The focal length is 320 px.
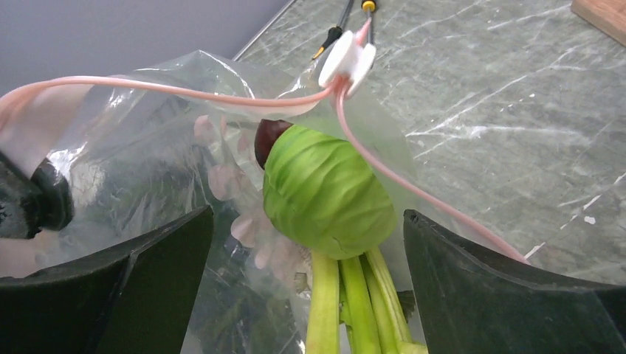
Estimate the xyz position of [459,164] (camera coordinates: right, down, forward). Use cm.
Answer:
(14.1, -1.1, 32.0)

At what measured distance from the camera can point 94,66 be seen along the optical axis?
0.512 metres

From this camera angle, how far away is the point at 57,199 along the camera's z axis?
0.084 meters

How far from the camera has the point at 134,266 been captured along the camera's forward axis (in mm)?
86

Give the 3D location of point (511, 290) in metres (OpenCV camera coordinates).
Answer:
(0.040, 0.023, 0.065)

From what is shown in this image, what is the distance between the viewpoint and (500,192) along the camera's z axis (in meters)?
0.294

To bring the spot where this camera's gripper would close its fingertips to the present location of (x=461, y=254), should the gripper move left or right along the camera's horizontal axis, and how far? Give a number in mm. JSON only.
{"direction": "right", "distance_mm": 46}

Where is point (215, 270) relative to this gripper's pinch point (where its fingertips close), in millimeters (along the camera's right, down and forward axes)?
(-112, 90, 217)

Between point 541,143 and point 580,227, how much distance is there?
81mm

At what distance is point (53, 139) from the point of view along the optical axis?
89 millimetres

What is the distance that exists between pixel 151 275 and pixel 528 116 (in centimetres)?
34.0

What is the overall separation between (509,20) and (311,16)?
287 mm

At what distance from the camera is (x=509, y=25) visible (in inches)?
13.81

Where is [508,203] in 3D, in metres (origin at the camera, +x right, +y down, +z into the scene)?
(0.171, 0.026, 0.287)

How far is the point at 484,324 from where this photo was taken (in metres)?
0.076

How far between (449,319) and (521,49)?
0.344 m

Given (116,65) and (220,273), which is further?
(116,65)

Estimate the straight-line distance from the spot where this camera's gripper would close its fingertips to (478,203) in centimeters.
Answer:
21.6

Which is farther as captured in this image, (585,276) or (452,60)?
(452,60)

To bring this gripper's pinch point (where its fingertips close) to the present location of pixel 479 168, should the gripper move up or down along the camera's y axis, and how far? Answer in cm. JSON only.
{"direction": "up", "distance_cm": 2.5}

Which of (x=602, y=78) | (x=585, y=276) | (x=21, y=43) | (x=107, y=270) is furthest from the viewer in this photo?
(x=21, y=43)

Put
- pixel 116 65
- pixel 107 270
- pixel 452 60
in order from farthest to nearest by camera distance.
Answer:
pixel 116 65
pixel 452 60
pixel 107 270

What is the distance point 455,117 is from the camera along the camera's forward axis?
1.114 feet

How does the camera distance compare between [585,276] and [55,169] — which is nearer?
[55,169]

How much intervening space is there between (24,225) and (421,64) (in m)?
0.392

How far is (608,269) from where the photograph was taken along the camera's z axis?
0.240 m

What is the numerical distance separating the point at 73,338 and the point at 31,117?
2.25 inches
